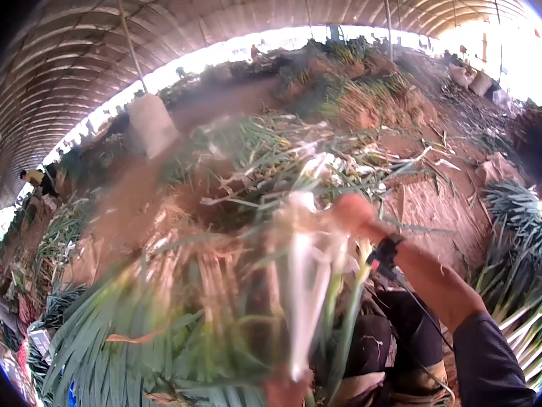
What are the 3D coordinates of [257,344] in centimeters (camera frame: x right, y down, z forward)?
(-4.2, 38.2, 47.3)

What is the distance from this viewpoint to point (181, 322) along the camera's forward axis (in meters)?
0.502

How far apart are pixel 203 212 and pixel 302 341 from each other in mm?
1214

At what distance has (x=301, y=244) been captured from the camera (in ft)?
1.122

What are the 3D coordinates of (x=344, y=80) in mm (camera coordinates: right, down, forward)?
(718, -1255, 1749)

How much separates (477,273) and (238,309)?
3.532 feet

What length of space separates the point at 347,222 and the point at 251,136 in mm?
1514

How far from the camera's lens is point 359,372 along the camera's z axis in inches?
11.93

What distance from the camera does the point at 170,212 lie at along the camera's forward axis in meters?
0.739

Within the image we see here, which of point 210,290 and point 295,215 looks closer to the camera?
point 210,290

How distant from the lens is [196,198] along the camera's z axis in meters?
1.520

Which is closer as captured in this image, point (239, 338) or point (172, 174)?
point (239, 338)

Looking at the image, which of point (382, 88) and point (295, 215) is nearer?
point (295, 215)

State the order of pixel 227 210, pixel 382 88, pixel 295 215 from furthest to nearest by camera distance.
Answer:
pixel 382 88
pixel 227 210
pixel 295 215

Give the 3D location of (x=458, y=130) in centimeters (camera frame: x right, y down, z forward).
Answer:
(176.1, -72.3, 128.2)

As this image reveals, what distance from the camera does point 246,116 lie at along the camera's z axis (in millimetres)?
1870

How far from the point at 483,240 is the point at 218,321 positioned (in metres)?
1.300

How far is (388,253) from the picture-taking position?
29.9cm

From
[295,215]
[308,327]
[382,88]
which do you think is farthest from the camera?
[382,88]

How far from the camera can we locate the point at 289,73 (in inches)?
93.05

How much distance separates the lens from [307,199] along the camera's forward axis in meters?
0.806

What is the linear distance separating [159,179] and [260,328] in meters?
1.843

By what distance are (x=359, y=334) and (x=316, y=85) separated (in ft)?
7.638
